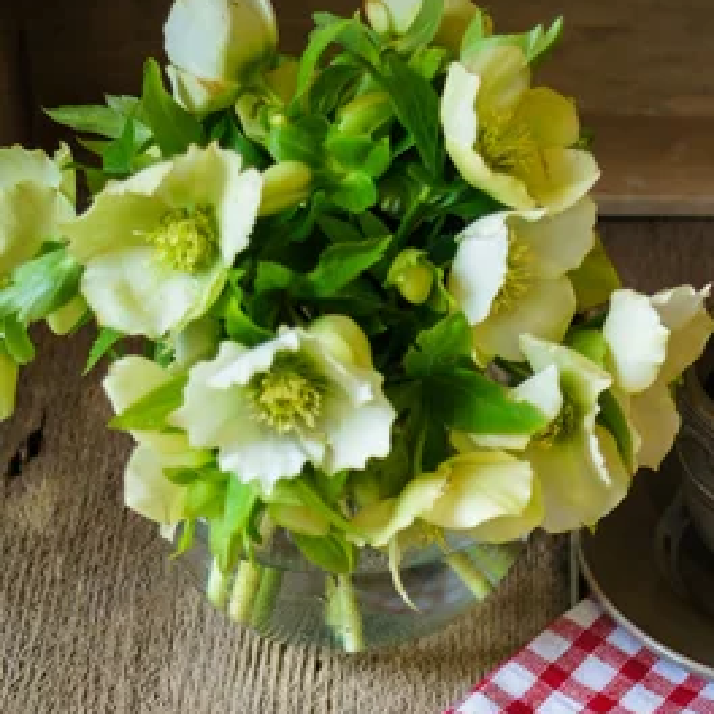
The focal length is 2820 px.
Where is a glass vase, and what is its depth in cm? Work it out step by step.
Location: (355, 596)
Edge pixels: (204, 593), (501, 580)
Size in pixels = √((501 - 204)² + (593 - 580)²) = 297 px
Actual size ≈ 8.3 cm
Distance from the camera = focal length · actual size / size in pixels = 2820 · 8.3 / 297 = 78.8 cm
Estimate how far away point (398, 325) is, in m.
0.70
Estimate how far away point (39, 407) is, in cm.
88.4
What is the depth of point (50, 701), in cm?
78.5
